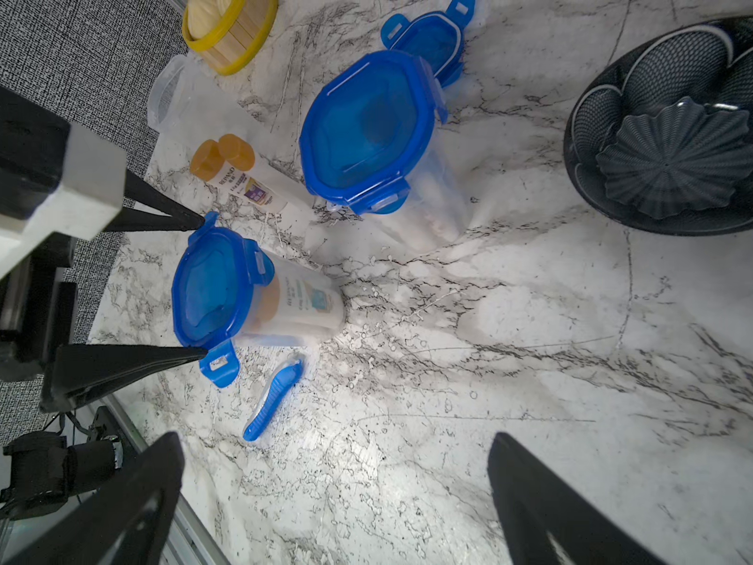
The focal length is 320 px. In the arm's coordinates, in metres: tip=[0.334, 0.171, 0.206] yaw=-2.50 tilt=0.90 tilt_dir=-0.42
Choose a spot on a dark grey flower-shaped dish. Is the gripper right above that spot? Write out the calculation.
Dark grey flower-shaped dish: pixel (678, 146)
Spot straight below the gripper: (465, 405)
Gap right in the picture ≈ 0.150 m
Gap up in the picture ≈ 0.156 m
Picture right, in the arm's axes = (cos(yaw), sin(yaw)) = (cos(-2.50), sin(-2.50)) = (-0.801, -0.598)
Picture up, in the arm's axes = (-sin(yaw), cos(yaw)) = (0.598, -0.801)
Move = gap right × picture right + gap up × picture up = 0.150 × (-0.801, -0.598) + 0.156 × (0.598, -0.801) = (-0.027, -0.215) m
Target = tip + move = (0.334, 0.171) + (-0.027, -0.215) = (0.307, -0.044) m
Length of the move = √((-0.027)² + (-0.215)²) = 0.217 m
Lined up (within 0.02 m)? 0.217 ≥ 0.02, so no
